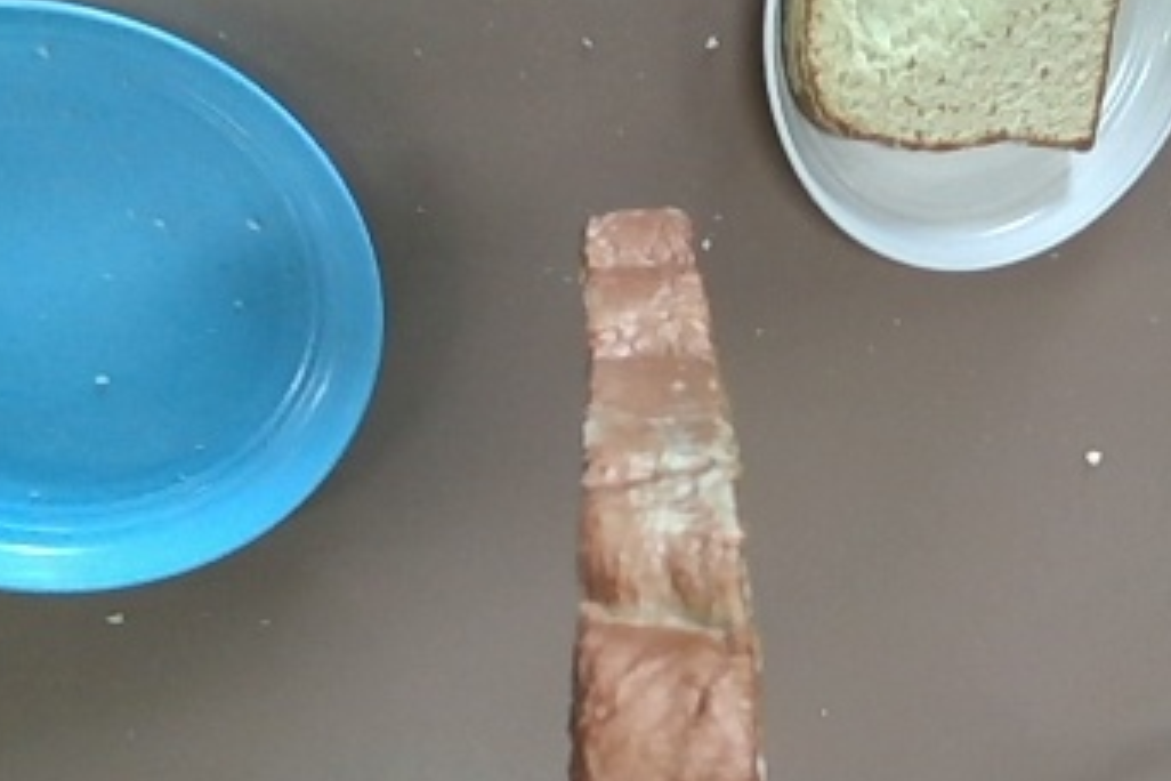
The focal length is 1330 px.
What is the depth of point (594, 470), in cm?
13.7
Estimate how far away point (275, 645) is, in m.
0.524
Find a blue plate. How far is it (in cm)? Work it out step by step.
Pixel: (25, 289)
Edges: (27, 1), (27, 587)
Size in the image = 587 - 1 = 586 px
True size ≈ 19.2 cm
Distance = focal length * true size / size in the image = 1330 * 19.2 / 586 = 43.6 cm
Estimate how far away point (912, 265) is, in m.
0.540
